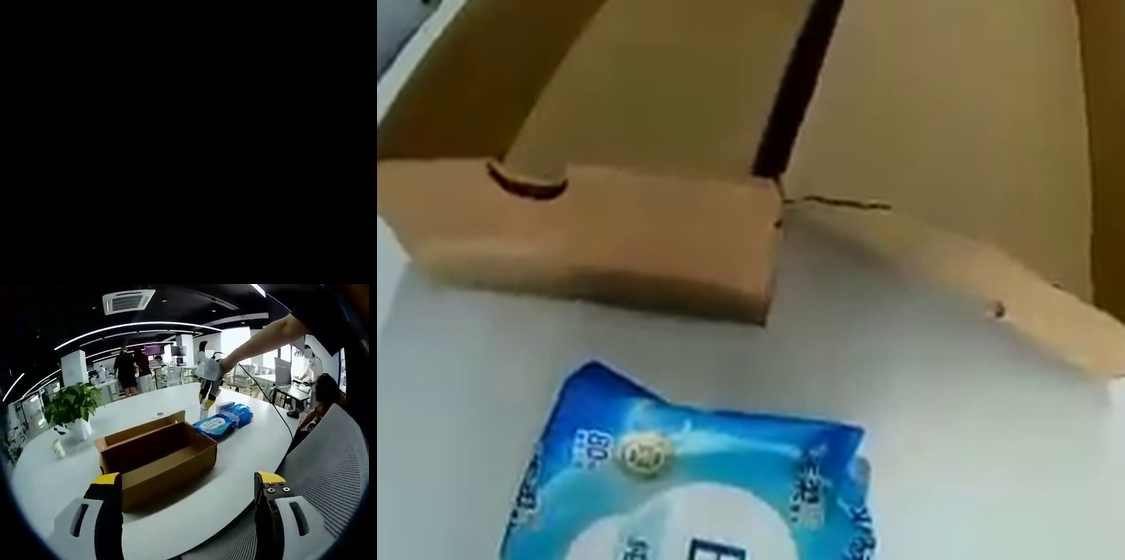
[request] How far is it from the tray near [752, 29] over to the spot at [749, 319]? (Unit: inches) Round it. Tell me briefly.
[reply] The Euclidean distance from the tray near [752, 29] to the spot at [749, 319] measures 7 in.
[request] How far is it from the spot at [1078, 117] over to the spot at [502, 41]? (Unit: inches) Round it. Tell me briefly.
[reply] The Euclidean distance from the spot at [1078, 117] to the spot at [502, 41] measures 11 in.
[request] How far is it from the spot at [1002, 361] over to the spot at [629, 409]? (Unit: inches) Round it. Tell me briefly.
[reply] The Euclidean distance from the spot at [1002, 361] to the spot at [629, 409] measures 6 in.
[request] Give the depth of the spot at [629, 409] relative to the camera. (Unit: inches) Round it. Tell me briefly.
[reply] The estimated depth of the spot at [629, 409] from the camera is 7 in.
